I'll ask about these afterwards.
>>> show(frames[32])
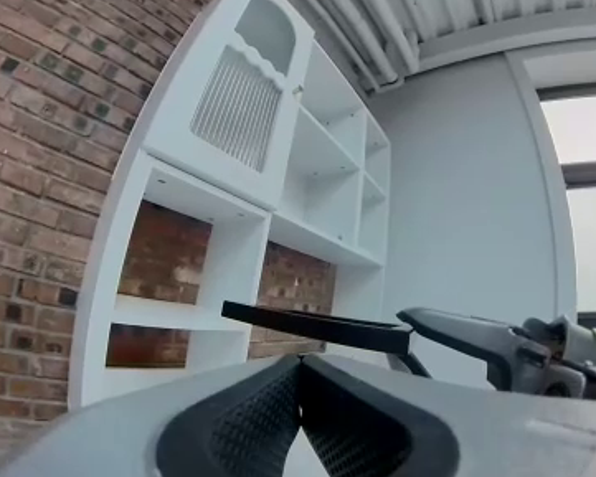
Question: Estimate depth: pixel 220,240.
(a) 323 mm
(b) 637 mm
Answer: b

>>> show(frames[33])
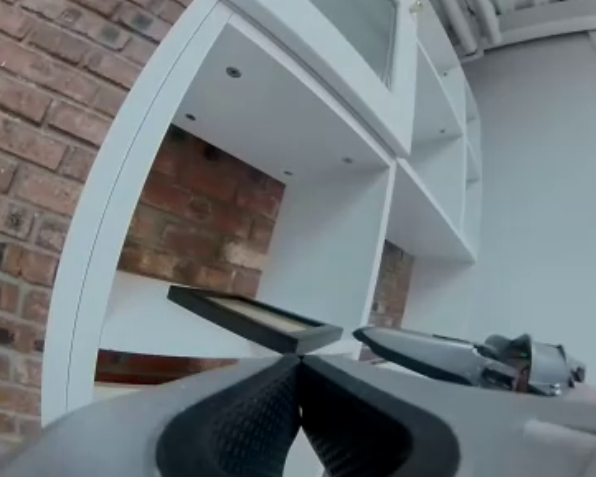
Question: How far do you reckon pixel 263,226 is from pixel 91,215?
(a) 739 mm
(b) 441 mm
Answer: b

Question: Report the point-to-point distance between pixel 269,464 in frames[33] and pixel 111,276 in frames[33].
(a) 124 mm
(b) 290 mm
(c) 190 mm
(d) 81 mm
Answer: a

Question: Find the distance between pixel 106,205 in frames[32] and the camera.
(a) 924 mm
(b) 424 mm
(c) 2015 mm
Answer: b

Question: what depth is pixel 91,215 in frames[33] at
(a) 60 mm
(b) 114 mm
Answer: b

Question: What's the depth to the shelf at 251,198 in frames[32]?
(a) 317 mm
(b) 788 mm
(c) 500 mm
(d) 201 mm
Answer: c

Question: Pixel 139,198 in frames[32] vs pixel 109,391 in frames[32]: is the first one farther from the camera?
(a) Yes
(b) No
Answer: b

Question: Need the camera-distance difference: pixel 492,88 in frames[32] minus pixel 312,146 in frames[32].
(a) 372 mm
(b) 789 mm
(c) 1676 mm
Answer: a

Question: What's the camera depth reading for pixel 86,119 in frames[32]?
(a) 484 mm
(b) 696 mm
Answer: a

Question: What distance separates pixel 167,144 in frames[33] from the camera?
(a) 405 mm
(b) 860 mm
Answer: a

